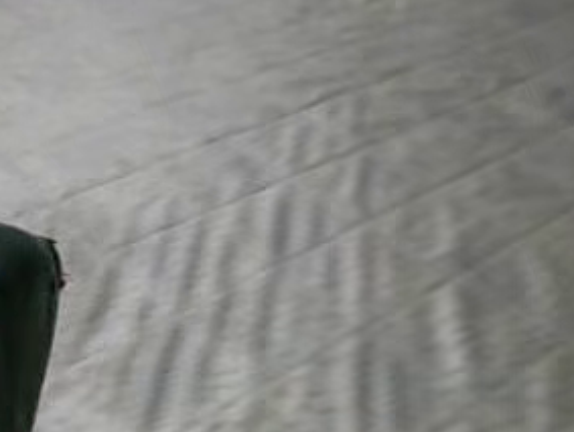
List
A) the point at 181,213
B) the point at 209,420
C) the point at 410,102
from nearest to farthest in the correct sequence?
the point at 209,420, the point at 181,213, the point at 410,102

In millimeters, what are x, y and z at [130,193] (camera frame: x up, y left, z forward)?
(20, 140, 739)

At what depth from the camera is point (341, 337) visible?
0.59m

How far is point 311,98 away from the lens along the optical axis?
887 mm

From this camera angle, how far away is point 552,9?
1097 millimetres

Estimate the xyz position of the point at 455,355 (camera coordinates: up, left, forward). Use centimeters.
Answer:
(-9.8, -11.8, 58.1)

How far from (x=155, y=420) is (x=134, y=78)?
1.625 feet

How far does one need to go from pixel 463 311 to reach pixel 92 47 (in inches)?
23.13

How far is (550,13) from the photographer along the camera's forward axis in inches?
42.68

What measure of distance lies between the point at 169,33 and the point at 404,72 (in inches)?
11.74

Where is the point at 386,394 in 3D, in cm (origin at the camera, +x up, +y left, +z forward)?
(-11.8, -6.6, 54.9)

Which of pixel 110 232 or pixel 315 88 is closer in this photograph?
pixel 110 232

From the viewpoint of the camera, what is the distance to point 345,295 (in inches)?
24.79

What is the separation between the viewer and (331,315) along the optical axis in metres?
0.61

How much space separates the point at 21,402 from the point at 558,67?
95.3cm

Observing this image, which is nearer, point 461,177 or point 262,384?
point 262,384

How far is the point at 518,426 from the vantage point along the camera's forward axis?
530mm

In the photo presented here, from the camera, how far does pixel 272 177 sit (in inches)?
30.04

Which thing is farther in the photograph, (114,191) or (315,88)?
(315,88)

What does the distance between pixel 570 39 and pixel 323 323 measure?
0.60 metres

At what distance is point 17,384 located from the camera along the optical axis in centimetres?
8.8

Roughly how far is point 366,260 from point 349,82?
314 millimetres

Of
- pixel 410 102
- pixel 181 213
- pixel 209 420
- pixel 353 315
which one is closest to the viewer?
pixel 209 420
